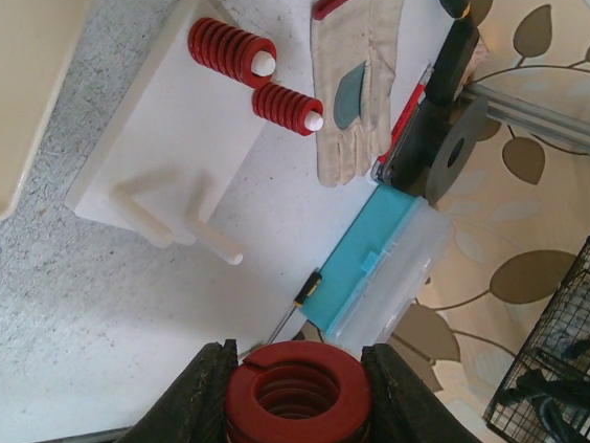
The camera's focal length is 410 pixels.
Input: Would pixel (x=348, y=240) be farther from the viewpoint than pixel (x=577, y=311)? (Y/N)
Output: Y
Input: how far away is the large spring at (x=296, y=392) from the camera in this shot
I need it in centimetres.
Output: The depth is 9.0 centimetres.
Input: Find the real distance, not the image one, between the large spring at (x=296, y=392) and the white plate at (x=166, y=145). I need it in centimetres.
Output: Around 23.9 centimetres, point to point.
Input: Pixel (x=496, y=382) or the white plate at (x=166, y=145): which one is farther away from the camera?
Output: I think pixel (x=496, y=382).
